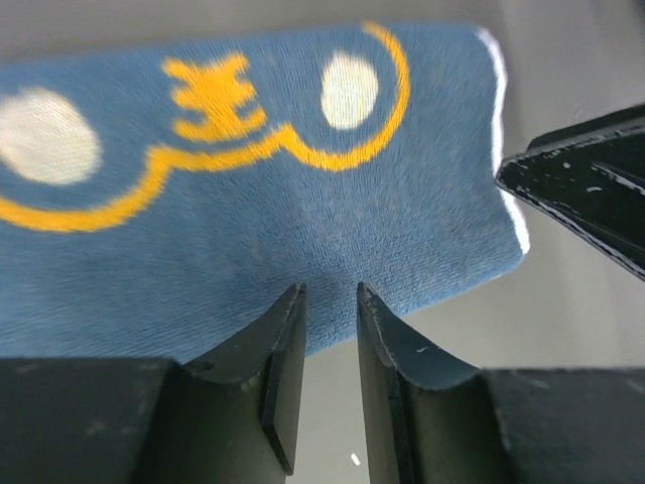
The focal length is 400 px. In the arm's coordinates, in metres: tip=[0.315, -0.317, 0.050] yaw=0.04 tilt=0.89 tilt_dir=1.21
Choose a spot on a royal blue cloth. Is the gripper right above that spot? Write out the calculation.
Royal blue cloth: at (413, 222)
Spot straight below the gripper: (311, 282)
Gap right in the image ≈ 0.051 m
Gap up in the image ≈ 0.025 m
Image right, in the arm's axes = (cos(yaw), sin(yaw)) = (cos(0.04), sin(0.04)) = (0.999, 0.040)
Image up, in the arm's axes = (-sin(yaw), cos(yaw)) = (-0.040, 0.999)
Move = gap right * image right + gap up * image up = 0.051 * (0.999, 0.040) + 0.025 * (-0.040, 0.999) = (0.050, 0.027) m
Target = tip + move = (0.315, -0.317) + (0.050, 0.027) = (0.365, -0.290) m
Distance to move = sqrt(0.050^2 + 0.027^2) = 0.057 m
Lined up (within 0.02 m)? 0.057 >= 0.02, so no
